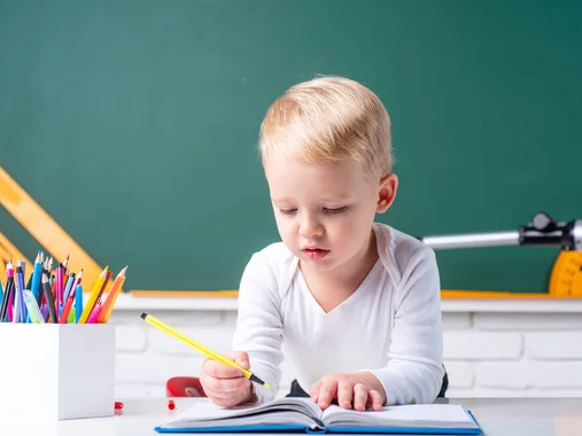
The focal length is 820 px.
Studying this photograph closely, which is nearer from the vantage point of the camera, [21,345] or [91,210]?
[21,345]

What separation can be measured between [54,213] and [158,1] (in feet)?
1.76

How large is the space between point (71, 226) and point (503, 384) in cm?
101

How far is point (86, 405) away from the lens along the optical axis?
2.71 ft

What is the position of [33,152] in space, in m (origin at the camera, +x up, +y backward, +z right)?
(0.15, -1.84, -0.58)

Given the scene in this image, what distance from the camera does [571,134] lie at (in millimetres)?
1790

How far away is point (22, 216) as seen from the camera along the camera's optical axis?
1823 millimetres

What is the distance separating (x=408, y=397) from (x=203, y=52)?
3.67 feet

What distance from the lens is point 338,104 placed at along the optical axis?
106cm

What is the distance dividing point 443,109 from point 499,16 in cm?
24

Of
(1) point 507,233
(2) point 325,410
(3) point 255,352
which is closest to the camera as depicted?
(2) point 325,410

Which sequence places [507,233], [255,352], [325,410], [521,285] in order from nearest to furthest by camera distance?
[325,410] → [255,352] → [507,233] → [521,285]

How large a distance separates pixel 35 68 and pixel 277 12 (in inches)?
22.3

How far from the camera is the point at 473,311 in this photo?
1.77m

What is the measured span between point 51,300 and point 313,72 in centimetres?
112

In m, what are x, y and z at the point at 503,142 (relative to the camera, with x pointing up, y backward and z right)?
(0.16, -1.80, 0.47)

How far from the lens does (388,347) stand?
124 cm

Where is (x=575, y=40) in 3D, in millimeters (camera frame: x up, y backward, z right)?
(389, -1804, 624)

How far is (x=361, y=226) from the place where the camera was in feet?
3.50

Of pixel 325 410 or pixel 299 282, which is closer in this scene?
pixel 325 410

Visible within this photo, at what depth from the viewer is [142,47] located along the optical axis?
72.9 inches

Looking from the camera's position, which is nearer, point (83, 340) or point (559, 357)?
point (83, 340)

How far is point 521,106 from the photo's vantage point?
180 cm
